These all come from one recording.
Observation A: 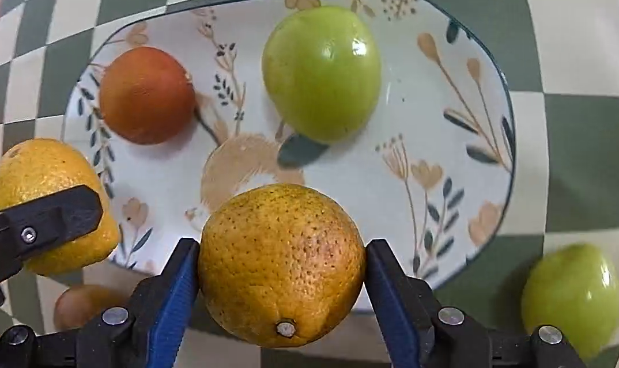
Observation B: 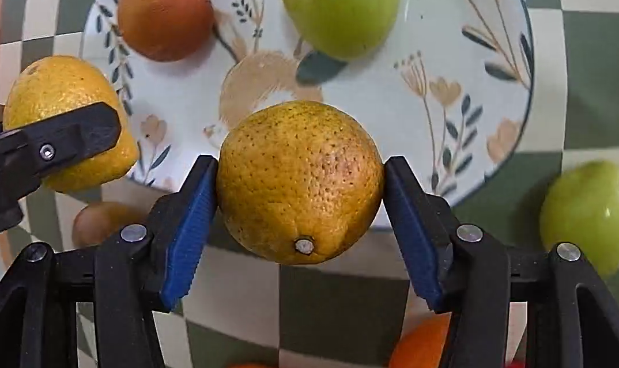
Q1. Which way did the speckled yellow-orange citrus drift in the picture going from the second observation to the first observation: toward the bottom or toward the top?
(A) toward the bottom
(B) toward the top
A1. A

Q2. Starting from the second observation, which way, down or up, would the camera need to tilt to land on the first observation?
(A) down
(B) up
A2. B

